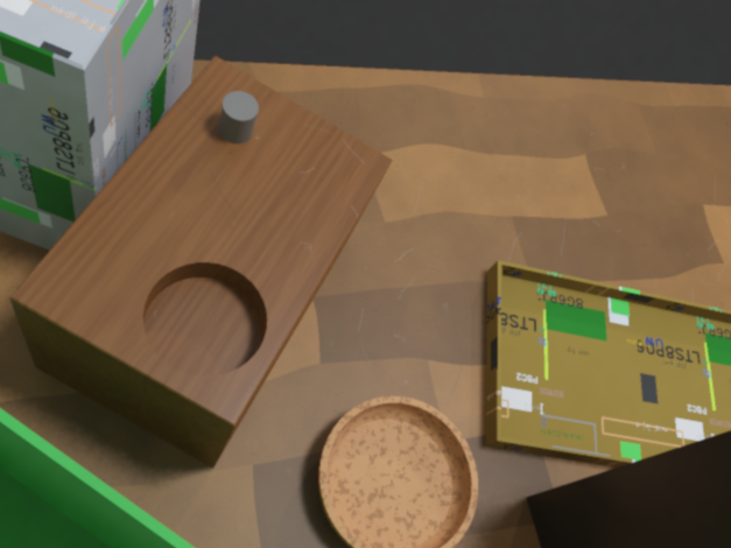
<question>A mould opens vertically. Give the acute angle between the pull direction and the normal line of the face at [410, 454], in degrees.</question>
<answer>0</answer>
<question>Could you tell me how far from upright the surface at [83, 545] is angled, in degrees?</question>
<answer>90</answer>
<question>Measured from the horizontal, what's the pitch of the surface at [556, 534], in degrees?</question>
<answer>90</answer>
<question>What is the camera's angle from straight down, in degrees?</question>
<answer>30</answer>
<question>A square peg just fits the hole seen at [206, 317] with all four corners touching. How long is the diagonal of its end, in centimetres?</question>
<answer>4</answer>
